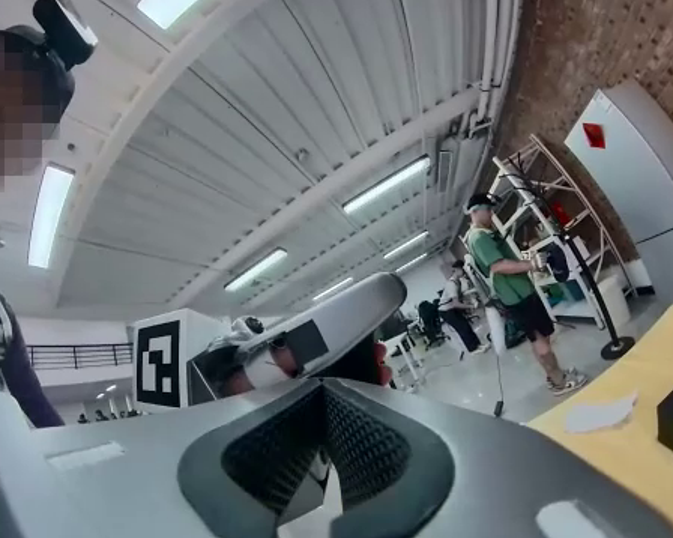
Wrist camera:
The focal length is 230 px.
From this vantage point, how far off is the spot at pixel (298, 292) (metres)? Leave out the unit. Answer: 5.48
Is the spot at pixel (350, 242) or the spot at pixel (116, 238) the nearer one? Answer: spot at pixel (116, 238)
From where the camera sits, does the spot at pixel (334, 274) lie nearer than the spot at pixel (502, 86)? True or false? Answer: False
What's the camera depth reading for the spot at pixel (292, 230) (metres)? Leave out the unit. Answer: 3.35
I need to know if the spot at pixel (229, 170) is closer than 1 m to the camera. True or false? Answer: False
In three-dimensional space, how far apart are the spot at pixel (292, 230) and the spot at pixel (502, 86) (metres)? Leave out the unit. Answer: 3.19
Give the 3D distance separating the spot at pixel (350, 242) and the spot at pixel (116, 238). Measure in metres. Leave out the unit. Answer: 3.86
